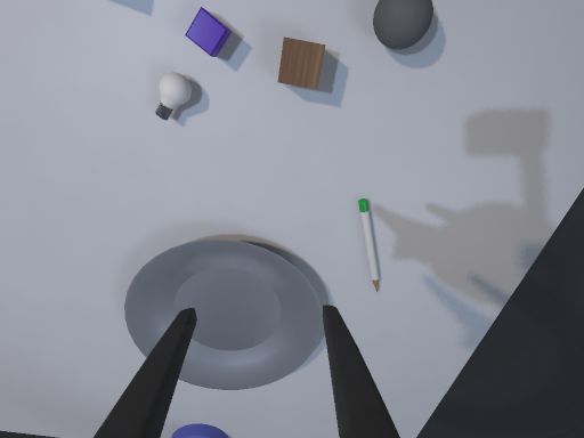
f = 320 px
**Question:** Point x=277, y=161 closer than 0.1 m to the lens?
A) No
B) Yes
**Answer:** A

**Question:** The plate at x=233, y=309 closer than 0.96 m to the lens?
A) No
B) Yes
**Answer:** B

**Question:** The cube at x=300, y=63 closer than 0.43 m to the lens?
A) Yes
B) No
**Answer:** A

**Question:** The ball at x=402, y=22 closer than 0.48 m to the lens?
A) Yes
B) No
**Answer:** A

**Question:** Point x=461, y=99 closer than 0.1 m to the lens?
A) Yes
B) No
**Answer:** B

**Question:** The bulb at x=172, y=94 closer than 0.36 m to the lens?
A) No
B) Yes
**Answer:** B

